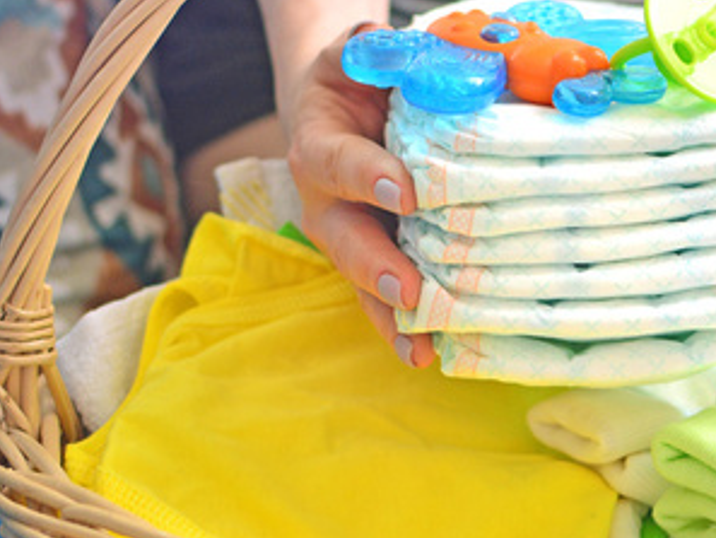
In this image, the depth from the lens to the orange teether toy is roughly 61.3 cm.
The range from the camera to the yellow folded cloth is 64.1 cm.
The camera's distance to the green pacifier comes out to 59.6 cm.
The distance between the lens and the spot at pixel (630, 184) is 58.6 cm.
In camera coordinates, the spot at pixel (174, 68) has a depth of 84.8 cm.
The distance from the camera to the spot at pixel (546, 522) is 61.8 cm.
